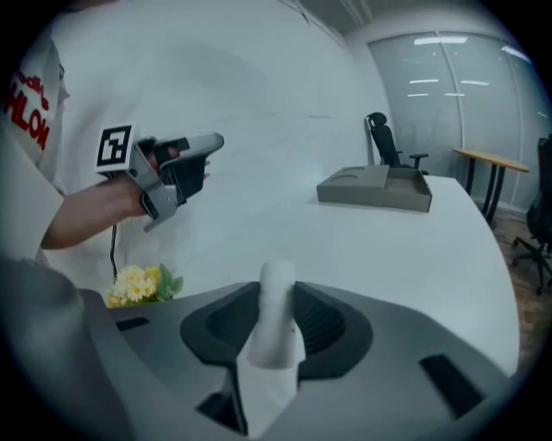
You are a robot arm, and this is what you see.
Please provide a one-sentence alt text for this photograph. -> A wide-angle view from a gripper shows a white table in an office, with a person at the left wearing a hand-mounted device that bears a black-and-white marker.
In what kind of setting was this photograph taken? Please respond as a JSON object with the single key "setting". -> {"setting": "office"}
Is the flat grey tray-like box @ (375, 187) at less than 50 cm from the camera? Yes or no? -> Yes
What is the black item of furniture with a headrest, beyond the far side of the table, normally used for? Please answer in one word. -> Sitting
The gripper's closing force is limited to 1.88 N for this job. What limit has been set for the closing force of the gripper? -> The closing force of the gripper is limited to 1.88 N.
